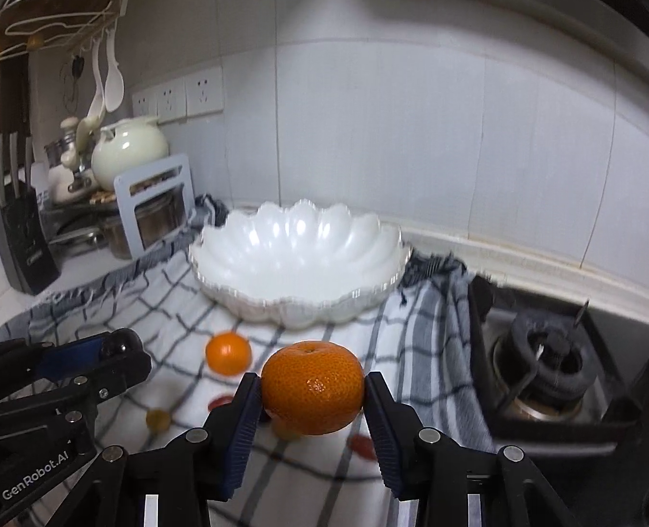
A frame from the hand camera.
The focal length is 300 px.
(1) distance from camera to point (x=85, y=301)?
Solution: approx. 0.348 m
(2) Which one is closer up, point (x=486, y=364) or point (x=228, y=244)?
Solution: point (x=486, y=364)
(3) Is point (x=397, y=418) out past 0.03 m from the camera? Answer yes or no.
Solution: yes
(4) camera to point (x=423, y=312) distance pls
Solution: approx. 0.333 m
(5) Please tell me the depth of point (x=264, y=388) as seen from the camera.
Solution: approx. 0.107 m
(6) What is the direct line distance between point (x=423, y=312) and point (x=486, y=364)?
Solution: approx. 0.122 m
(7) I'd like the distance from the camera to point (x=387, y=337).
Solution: approx. 0.311 m
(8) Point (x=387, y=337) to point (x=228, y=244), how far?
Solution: approx. 0.262 m
